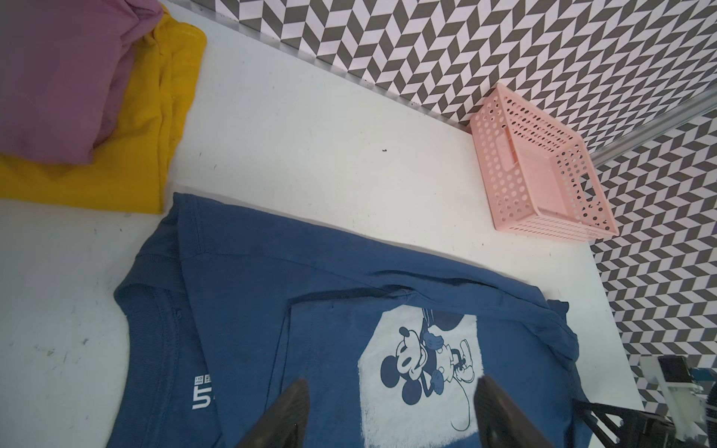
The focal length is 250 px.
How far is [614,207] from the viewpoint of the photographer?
692mm

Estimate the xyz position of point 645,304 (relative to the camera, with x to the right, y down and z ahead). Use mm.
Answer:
(685, 164, 627)

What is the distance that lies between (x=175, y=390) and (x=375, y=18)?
0.443 metres

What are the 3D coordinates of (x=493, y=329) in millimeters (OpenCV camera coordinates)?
(189, 138, 393)

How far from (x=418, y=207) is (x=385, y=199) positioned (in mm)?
64

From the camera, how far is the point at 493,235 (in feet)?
1.567

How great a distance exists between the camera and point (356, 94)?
16.28 inches

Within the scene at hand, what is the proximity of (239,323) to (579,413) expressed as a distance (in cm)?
50.4

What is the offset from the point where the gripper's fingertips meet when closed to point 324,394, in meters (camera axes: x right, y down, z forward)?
(-0.046, 0.095, 0.149)

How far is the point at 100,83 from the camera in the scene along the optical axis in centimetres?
18.7

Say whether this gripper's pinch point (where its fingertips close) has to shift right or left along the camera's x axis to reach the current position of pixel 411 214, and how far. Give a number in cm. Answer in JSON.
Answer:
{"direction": "right", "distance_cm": 6.1}

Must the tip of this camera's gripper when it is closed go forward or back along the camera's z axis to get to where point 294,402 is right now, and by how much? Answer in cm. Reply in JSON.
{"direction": "back", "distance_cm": 1.9}

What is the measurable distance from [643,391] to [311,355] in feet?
2.649

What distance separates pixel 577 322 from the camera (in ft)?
1.745

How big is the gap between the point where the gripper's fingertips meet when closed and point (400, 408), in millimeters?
230

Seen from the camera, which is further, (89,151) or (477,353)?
(477,353)

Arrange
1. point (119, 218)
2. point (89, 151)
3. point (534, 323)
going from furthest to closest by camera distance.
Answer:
point (534, 323) → point (119, 218) → point (89, 151)

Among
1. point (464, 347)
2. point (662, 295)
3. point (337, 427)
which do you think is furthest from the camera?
point (662, 295)

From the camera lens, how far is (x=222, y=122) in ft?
0.919

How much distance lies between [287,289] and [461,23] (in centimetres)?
41.1

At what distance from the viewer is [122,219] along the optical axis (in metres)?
0.210

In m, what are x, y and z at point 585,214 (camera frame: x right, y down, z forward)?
(0.525, -0.046, 0.618)

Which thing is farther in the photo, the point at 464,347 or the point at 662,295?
the point at 662,295

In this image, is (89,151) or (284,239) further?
(284,239)

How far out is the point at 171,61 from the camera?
0.808 feet

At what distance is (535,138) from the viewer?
0.589 metres

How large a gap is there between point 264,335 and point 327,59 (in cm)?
37.0
